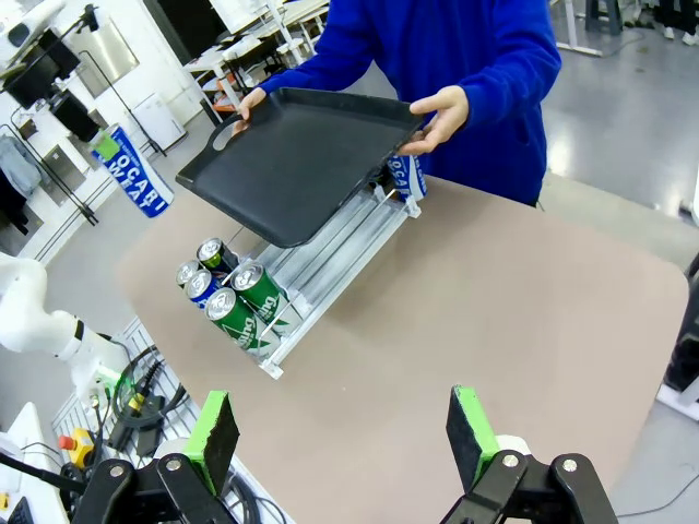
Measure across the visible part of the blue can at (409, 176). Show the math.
Physical span: about 5.0 cm
Opposite edges: (396, 182), (423, 172)
Apparent span = sqrt((423 - 396)^2 + (182 - 172)^2) = 29 px
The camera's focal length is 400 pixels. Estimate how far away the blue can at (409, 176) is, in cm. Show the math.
Distance = focal length * physical span / apparent span = 400 * 5.0 / 29 = 69.0 cm
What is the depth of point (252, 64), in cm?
290.6
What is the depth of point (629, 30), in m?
2.449
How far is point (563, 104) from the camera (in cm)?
208.2
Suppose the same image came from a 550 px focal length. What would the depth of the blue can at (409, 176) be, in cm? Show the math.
Distance = focal length * physical span / apparent span = 550 * 5.0 / 29 = 94.8 cm
